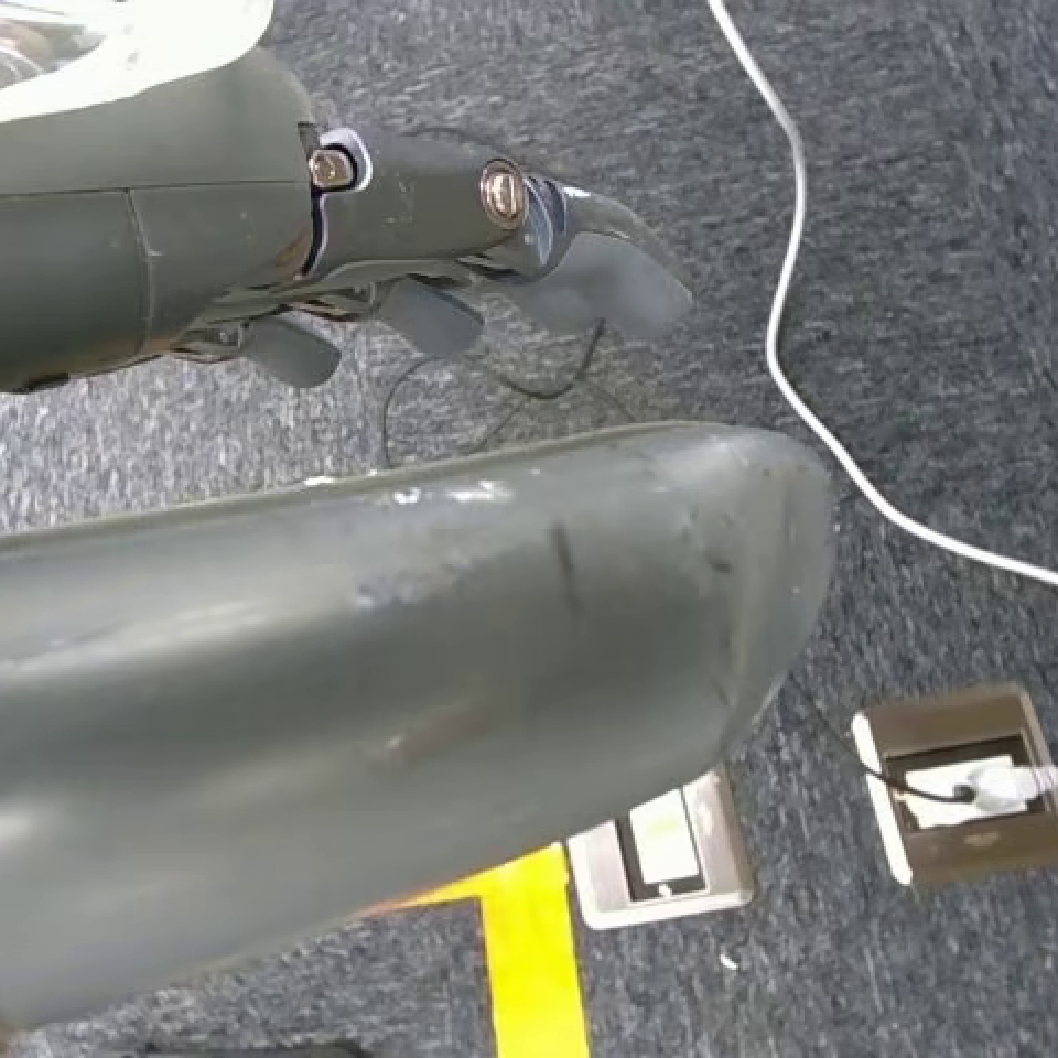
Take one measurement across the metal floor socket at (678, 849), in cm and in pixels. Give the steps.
Real span ≈ 12.1 cm
Opposite edges: (572, 874), (741, 835)
Apparent span = √((741 - 572)² + (874 - 835)²) = 173 px
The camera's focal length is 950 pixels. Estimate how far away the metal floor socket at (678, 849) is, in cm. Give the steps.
Distance = focal length × real span / apparent span = 950 × 12.1 / 173 = 66.4 cm
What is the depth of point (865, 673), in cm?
67.2
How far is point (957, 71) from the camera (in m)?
0.787
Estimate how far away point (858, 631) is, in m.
0.680
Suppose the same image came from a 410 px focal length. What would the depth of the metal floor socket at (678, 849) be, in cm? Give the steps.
Distance = focal length × real span / apparent span = 410 × 12.1 / 173 = 28.7 cm
